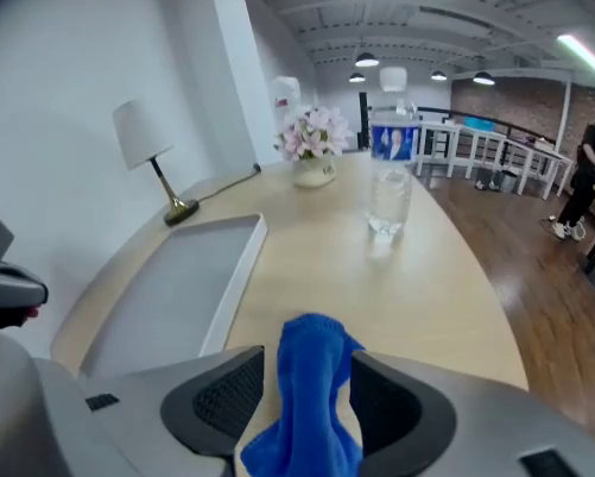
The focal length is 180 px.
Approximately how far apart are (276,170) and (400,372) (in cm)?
75.5

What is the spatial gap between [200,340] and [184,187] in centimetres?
94.7

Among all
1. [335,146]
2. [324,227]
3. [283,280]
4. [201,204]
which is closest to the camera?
[283,280]

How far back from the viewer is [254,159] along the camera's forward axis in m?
1.163

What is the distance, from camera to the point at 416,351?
131 mm

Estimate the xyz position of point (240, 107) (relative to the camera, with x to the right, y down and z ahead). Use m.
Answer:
(-0.355, -0.810, 0.979)

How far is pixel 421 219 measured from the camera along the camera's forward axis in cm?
29.2

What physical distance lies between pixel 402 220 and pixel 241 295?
0.273 metres

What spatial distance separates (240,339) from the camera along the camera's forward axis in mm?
185

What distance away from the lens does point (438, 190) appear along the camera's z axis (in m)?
1.917

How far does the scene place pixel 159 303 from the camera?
24.3 cm

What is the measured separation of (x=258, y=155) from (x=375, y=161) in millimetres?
1122

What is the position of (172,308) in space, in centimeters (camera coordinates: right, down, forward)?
(-19.1, 10.0, 22.9)

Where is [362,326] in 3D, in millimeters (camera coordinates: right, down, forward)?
(70, 93, 168)

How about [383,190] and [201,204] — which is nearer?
[383,190]

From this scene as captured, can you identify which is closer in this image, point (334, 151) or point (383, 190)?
point (383, 190)

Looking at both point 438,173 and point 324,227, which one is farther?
point 438,173

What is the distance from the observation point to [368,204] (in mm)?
368

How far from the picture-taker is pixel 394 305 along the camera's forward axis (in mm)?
178

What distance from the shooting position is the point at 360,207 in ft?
1.187

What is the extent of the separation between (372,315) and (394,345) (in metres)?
0.041

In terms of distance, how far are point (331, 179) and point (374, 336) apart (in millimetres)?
444

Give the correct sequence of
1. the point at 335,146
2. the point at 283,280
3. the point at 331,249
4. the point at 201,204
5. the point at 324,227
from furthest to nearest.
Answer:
the point at 201,204, the point at 335,146, the point at 324,227, the point at 331,249, the point at 283,280
